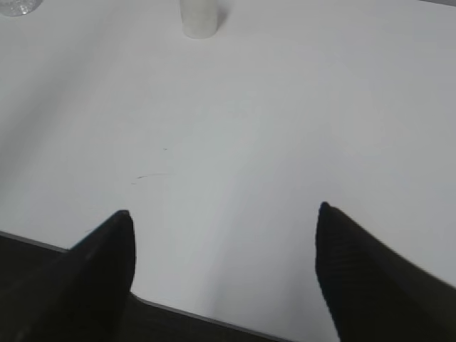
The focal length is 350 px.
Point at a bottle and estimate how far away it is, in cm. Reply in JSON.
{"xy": [200, 13], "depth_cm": 51.1}
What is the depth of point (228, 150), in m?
0.41
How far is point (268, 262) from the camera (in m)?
0.34
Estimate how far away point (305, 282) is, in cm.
32.8
